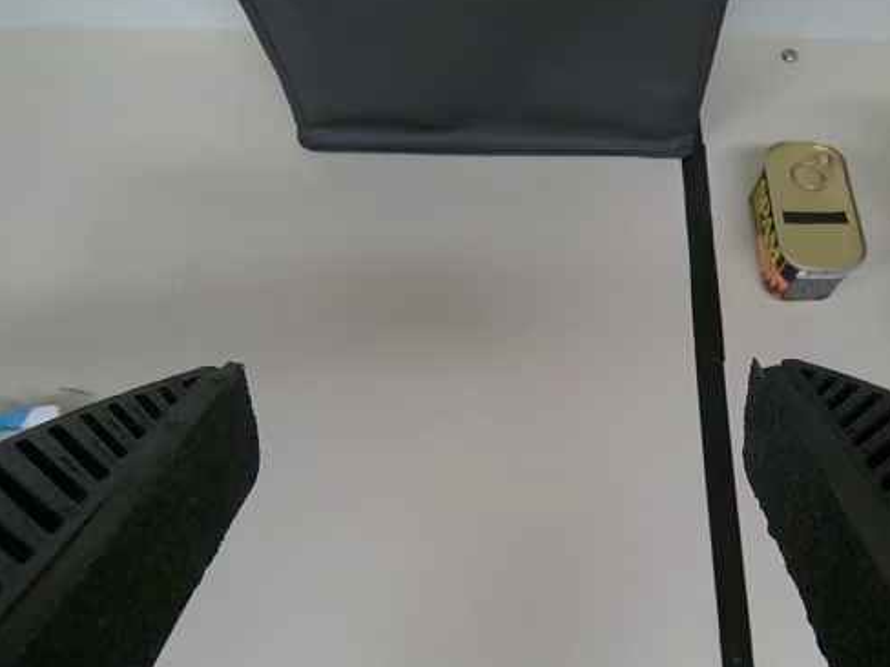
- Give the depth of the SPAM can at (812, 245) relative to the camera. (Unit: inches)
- 17.9 in
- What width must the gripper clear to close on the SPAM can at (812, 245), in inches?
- 2.6 in
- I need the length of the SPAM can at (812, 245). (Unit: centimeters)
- 10.8 cm
